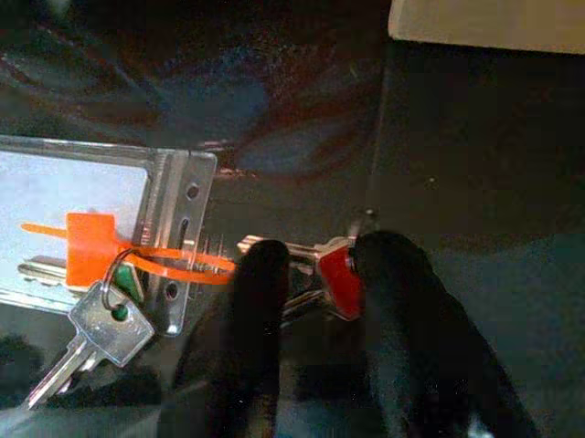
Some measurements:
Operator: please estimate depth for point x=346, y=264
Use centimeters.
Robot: The camera is 10.7 centimetres from point x=346, y=264.
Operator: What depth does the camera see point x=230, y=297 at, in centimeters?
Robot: 7.5 centimetres or so.
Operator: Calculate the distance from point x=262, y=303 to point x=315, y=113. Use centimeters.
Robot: ~7.3 centimetres
